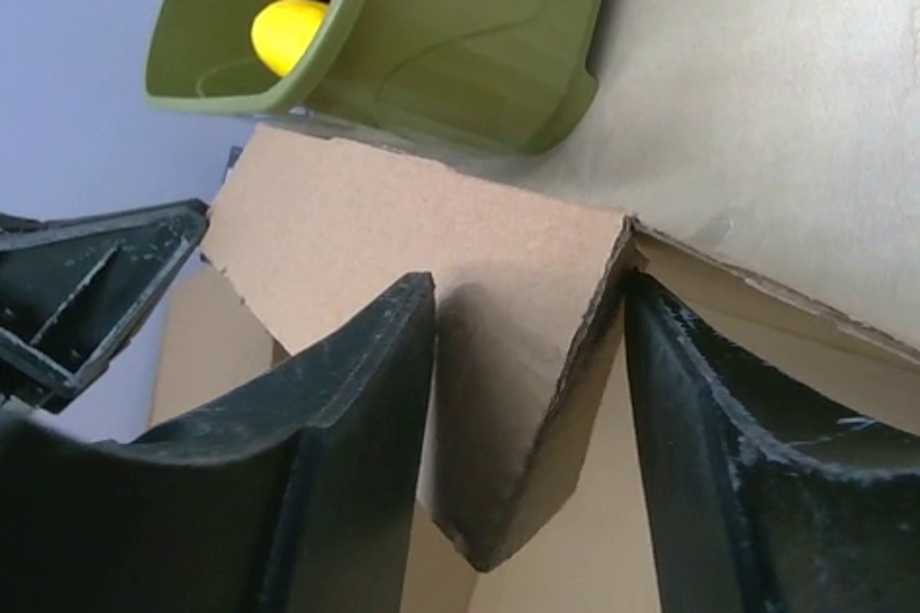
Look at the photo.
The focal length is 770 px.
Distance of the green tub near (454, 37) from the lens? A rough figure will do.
37 centimetres
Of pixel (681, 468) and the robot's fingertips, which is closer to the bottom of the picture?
pixel (681, 468)
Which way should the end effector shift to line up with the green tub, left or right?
left
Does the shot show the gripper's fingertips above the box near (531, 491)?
yes
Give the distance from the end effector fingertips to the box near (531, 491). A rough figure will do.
4 centimetres
